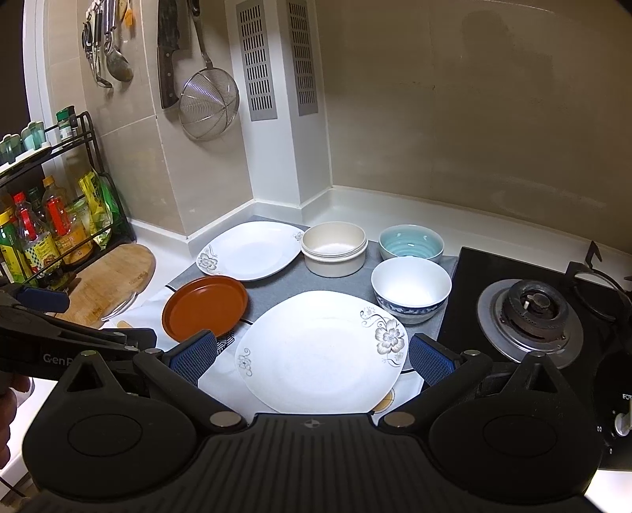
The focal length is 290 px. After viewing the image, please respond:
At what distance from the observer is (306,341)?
0.402m

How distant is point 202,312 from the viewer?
0.460 m

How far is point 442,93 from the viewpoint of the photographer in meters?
0.502

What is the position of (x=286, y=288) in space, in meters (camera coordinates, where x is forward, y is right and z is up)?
(0.515, -0.050, -0.042)

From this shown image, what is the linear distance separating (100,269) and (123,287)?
0.159 m

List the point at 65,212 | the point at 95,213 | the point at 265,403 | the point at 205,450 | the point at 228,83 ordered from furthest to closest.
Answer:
the point at 95,213 → the point at 65,212 → the point at 228,83 → the point at 265,403 → the point at 205,450

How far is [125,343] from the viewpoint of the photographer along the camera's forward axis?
138 millimetres

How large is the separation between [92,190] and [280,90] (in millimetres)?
562

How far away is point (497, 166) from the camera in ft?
1.706

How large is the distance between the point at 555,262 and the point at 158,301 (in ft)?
2.689

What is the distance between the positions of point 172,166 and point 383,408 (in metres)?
0.560

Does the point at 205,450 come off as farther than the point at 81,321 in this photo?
No

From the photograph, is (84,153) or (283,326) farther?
(84,153)

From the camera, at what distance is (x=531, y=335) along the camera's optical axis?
33.6 centimetres

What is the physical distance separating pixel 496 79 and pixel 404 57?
20.2 cm

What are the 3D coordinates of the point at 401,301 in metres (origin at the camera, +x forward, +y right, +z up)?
(0.440, 0.133, -0.058)

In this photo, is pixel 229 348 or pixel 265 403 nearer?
pixel 265 403

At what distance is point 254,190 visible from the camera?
29.04 inches

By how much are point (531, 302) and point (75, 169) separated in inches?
46.35

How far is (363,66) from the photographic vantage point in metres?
0.554

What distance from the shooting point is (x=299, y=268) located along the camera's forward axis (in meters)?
0.561

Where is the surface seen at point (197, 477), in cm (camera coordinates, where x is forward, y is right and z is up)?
(3.8, -2.0, -3.7)

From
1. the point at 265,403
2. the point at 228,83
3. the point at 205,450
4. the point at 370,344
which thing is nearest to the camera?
the point at 205,450
